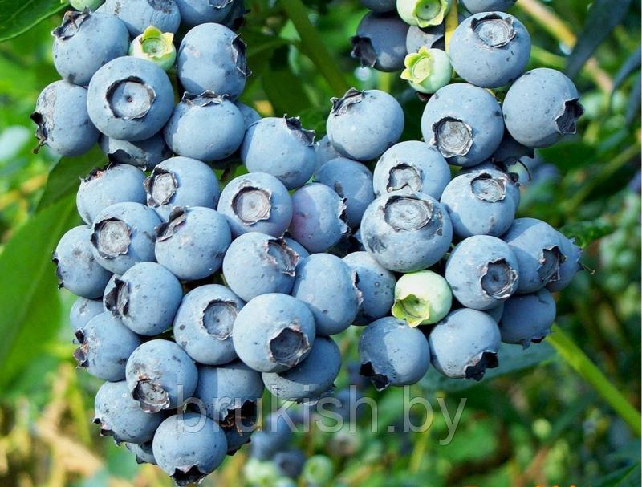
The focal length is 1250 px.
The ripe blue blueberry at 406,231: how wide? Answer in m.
0.016 m
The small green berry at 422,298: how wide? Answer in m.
0.011 m
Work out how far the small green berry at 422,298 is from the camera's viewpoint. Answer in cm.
I'd say 22.8 cm.
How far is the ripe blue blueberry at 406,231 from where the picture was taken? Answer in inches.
Roughly 8.8 in from the viewpoint.
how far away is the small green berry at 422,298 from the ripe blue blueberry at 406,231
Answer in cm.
Straight line: 1.3 cm.
